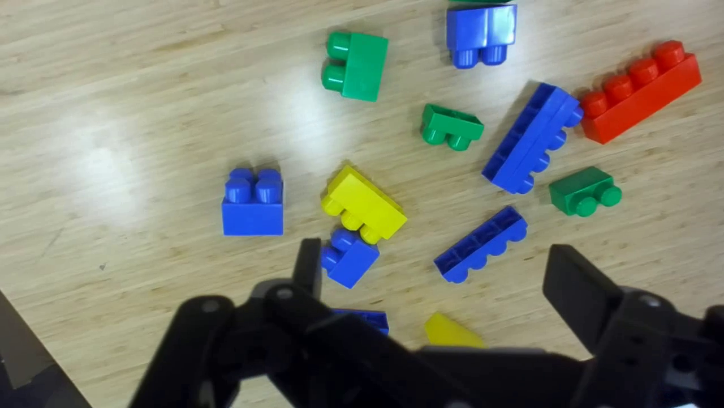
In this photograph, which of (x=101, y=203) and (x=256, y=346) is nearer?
(x=256, y=346)

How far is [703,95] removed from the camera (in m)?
0.528

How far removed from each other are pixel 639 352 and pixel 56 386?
1.442 m

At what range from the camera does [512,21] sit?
16.40 inches

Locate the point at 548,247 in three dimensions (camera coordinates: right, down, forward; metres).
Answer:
(0.271, 0.061, 0.602)

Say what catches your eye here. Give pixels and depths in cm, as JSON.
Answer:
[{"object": "yellow brick", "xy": [365, 204], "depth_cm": 48.9}, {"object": "small blue brick", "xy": [350, 261], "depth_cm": 52.1}, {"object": "small green block", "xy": [452, 126], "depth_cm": 46.0}]

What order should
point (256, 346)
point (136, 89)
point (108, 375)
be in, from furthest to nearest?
point (108, 375) > point (136, 89) > point (256, 346)

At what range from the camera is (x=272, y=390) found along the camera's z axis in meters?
0.634

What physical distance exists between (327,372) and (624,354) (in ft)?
0.209

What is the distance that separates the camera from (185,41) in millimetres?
419

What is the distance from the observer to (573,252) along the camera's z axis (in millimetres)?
148

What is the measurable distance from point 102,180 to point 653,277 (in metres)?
0.797

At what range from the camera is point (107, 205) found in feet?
1.577

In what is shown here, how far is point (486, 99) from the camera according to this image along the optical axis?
48.6 cm

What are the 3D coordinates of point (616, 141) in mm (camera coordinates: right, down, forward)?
(330, -84, 538)

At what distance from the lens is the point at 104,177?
467 mm

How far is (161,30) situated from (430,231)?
38.5cm

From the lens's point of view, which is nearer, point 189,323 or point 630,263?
point 189,323
